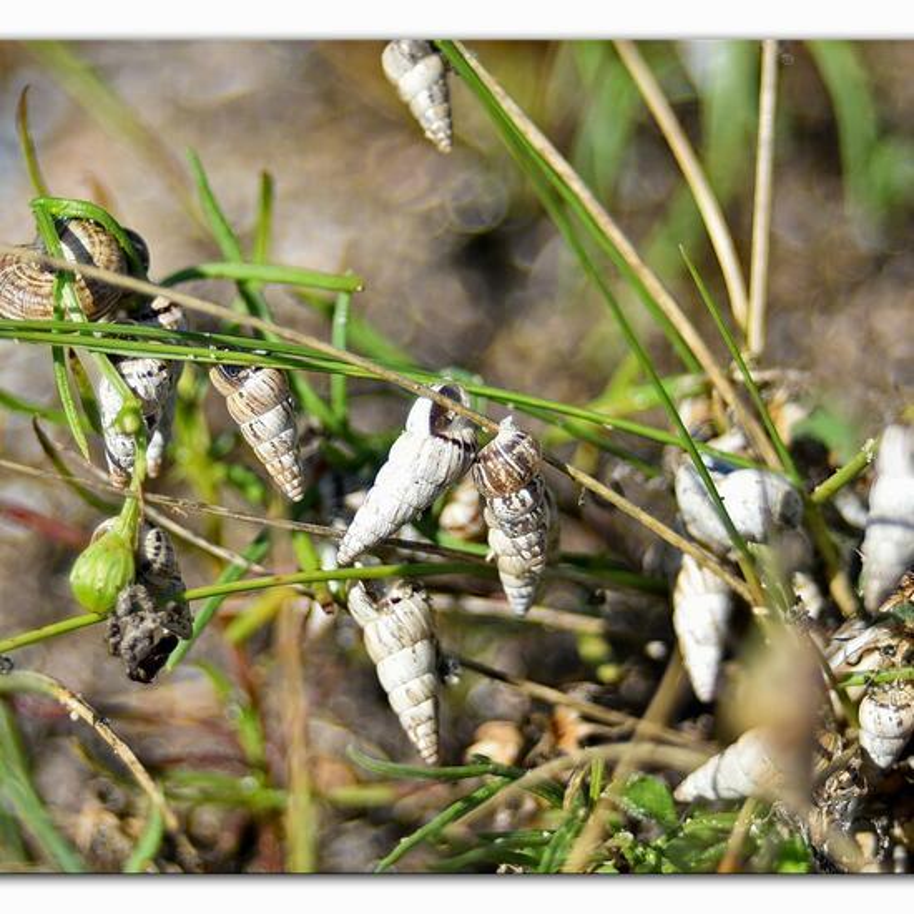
How long is the conical pointed shell @ (402,657), in centimeters? Number only.
Answer:
1.2
What would you say the width of the striped snail shell @ (515,511) is, in centimeters? Number only.
Answer:
0.4
How wide do my fingers need to spread to hold the conical pointed shell @ (402,657), in centimeters? Number only.
Answer:
0.4
